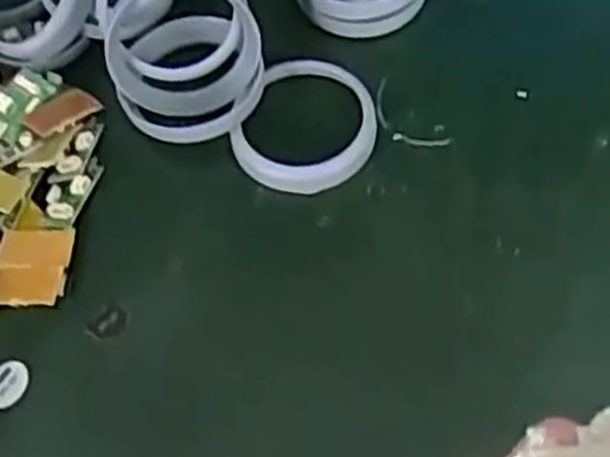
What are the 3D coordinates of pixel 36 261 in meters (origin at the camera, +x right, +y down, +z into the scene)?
(-0.100, 0.012, 0.333)

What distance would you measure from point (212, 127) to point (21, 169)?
0.08 meters

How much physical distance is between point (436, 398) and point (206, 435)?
81 millimetres

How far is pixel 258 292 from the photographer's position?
0.33 m

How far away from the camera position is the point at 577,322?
1.039 ft

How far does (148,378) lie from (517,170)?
0.528ft

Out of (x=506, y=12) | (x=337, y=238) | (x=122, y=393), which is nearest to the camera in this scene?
(x=122, y=393)

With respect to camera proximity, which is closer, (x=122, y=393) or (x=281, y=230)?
(x=122, y=393)

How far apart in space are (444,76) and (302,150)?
0.231 feet

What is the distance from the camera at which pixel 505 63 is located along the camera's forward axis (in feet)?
1.23

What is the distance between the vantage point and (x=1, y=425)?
309 millimetres

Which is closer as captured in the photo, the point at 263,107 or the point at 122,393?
the point at 122,393

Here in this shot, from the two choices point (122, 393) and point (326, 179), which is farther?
point (326, 179)

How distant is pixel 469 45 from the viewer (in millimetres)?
380

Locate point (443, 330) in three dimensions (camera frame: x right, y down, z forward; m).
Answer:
(0.050, 0.037, 0.322)

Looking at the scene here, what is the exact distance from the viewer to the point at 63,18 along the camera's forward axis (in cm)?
36.9

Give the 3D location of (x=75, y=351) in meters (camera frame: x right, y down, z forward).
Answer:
(-0.081, 0.044, 0.316)

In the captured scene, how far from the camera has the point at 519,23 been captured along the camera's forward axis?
15.16 inches

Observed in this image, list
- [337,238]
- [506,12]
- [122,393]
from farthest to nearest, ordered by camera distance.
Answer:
[506,12], [337,238], [122,393]

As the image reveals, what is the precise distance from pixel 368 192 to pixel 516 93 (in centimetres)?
7.8

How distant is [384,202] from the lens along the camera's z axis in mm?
347

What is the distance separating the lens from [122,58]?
0.35 m

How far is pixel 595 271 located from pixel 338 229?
9.7 cm
